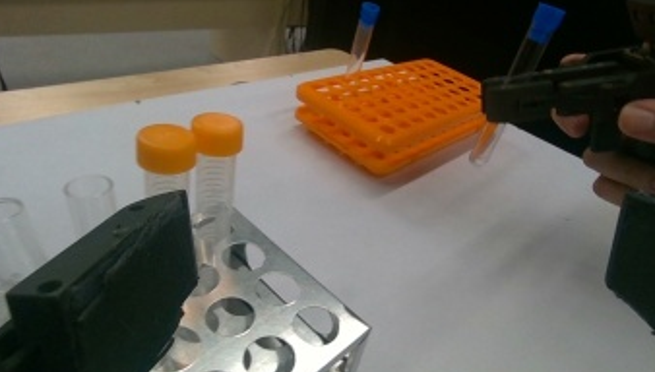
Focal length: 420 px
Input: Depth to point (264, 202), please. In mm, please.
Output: roughly 341 mm
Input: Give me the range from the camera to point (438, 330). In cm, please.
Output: roughly 26.5 cm
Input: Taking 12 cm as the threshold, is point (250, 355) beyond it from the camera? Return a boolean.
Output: true
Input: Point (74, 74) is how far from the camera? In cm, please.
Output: roughly 187.5 cm
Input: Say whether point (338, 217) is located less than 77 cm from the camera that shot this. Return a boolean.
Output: true
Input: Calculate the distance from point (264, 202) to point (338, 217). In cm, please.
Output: roughly 6.0 cm
